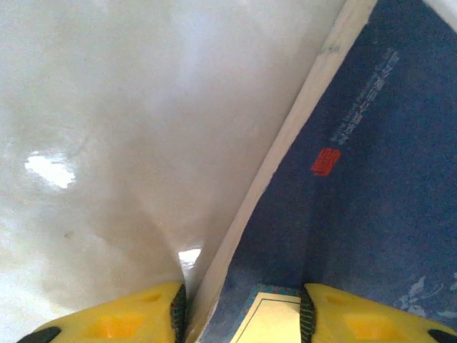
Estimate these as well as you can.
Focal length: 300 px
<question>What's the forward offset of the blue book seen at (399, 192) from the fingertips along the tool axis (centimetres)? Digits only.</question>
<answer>0.7</answer>
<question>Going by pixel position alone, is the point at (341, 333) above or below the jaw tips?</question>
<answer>below</answer>
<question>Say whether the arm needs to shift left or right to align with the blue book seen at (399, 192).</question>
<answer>right</answer>
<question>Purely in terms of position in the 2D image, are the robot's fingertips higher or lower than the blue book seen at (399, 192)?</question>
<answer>lower</answer>
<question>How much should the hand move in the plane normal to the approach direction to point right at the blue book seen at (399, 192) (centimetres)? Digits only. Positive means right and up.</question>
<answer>[4.4, 3.3]</answer>
